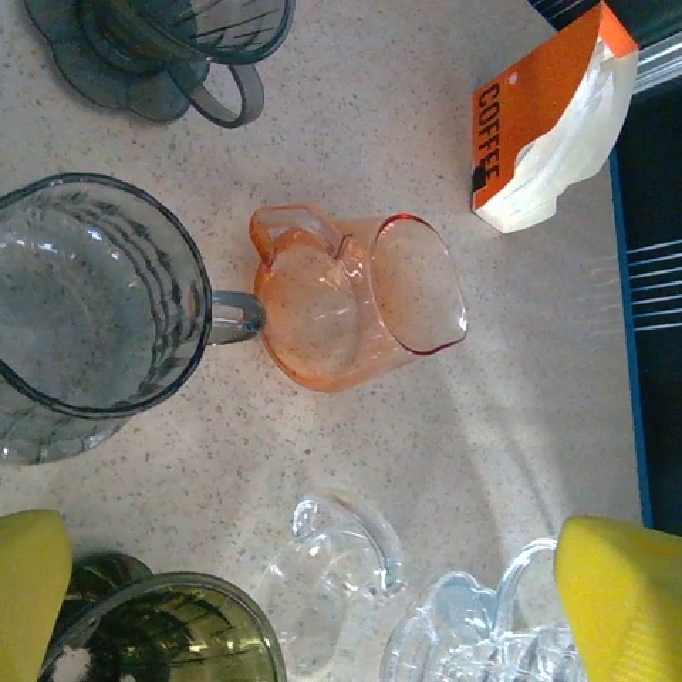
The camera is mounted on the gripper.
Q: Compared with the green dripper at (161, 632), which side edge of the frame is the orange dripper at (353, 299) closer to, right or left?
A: right
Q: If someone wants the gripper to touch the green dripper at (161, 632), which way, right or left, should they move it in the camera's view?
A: left
